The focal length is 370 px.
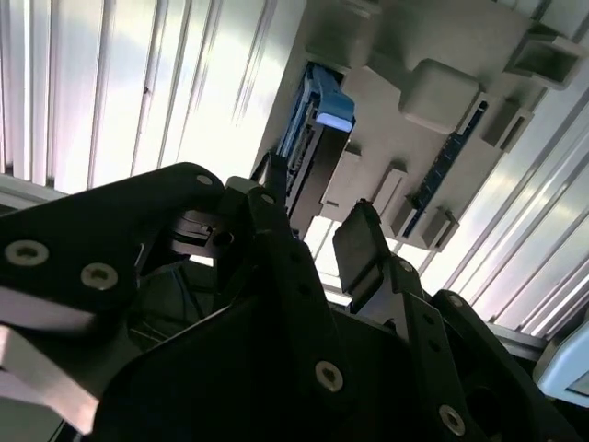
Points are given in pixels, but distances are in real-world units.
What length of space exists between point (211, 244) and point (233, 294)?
0.058ft

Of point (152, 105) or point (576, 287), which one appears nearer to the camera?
point (152, 105)

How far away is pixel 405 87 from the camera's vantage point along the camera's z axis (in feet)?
0.618

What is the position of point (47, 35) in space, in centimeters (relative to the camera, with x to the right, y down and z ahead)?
(-20.4, -15.3, 30.0)

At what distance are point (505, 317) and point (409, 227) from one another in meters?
0.209

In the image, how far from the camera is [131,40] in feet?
0.986

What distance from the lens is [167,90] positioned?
321mm

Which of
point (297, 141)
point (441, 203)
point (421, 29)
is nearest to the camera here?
point (297, 141)

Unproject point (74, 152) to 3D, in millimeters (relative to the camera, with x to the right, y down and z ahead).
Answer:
(-212, -65, 350)

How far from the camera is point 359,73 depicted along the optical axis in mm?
301

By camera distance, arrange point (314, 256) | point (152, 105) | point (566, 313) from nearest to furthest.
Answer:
point (152, 105)
point (314, 256)
point (566, 313)

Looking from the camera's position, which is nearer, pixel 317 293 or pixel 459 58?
pixel 317 293

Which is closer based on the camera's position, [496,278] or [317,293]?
[317,293]

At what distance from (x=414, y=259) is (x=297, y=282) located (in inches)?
13.78

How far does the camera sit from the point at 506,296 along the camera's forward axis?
16.76 inches

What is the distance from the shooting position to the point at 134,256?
0.237 ft

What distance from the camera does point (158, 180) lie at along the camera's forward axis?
9.7 cm

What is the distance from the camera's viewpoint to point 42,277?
0.059 metres

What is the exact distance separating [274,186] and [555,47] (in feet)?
0.873

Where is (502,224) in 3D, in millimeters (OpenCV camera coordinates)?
(218, 5, 378)

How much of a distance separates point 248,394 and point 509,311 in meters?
0.469

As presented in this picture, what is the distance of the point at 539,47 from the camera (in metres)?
0.274

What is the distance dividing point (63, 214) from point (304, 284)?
0.171 feet
